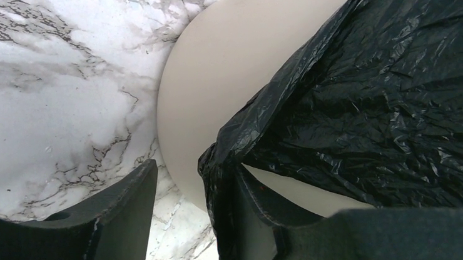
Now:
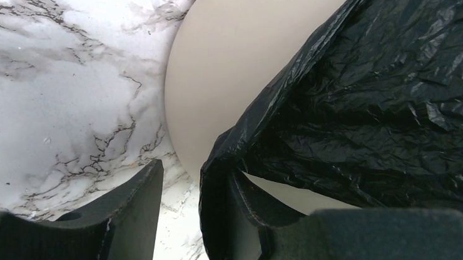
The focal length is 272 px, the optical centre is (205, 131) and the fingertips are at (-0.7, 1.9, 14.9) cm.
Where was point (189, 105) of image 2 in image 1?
[182, 119]
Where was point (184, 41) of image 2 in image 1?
[178, 59]
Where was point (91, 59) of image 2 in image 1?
[94, 74]
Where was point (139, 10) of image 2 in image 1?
[139, 32]
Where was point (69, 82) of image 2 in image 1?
[72, 95]
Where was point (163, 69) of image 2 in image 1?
[157, 85]
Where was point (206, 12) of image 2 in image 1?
[200, 36]
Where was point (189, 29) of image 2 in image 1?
[183, 48]
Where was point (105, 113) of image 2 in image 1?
[103, 125]
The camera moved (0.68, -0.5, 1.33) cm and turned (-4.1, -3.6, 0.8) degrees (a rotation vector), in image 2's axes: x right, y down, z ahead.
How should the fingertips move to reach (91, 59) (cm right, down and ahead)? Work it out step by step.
In image 1: (94, 74)
Lens distortion: small
Without the rotation = (94, 74) rotated by (4.1, 3.6, -0.8) degrees = (111, 56)
Parallax in x = 111 - 91 = 20 px
Pixels from centre = 111 - 205 = -94 px
Depth = (focal length * move right - pixels from centre * move ahead) / parallax = (272 * 0.68 - (-94) * 1.33) / 20 = (184.96 - (-125.02)) / 20 = 309.98 / 20 = 15.5 cm
Right of the camera = (x - centre x) * depth / focal length = (91 - 205) * 15.5 / 272 = -6.5 cm
Down from the camera = (y - centre y) * depth / focal length = (59 - 131) * 15.5 / 272 = -4.1 cm
Offset = (right, down, depth) - fingertips = (-6.5, -4.1, 15.5) - (-0.7, 1.9, 14.9) = (-5.8, -6.0, 0.6) cm
Is that point where the fingertips would close? no
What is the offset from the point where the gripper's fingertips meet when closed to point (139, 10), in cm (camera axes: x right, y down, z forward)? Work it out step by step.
In image 1: (139, 32)
Lens distortion: small
Without the rotation = (139, 32) rotated by (4.1, 3.6, -0.8) degrees = (154, 12)
Parallax in x = 154 - 139 = 15 px
Pixels from centre = 154 - 205 = -51 px
Depth = (focal length * move right - pixels from centre * move ahead) / parallax = (272 * 0.68 - (-51) * 1.33) / 15 = (184.96 - (-67.83)) / 15 = 252.79 / 15 = 16.9 cm
Right of the camera = (x - centre x) * depth / focal length = (139 - 205) * 16.9 / 272 = -4.1 cm
Down from the camera = (y - centre y) * depth / focal length = (10 - 131) * 16.9 / 272 = -7.5 cm
Offset = (right, down, depth) - fingertips = (-4.1, -7.5, 16.9) - (-0.7, 1.9, 14.9) = (-3.4, -9.4, 2.0) cm
Is that point where the fingertips would close? no
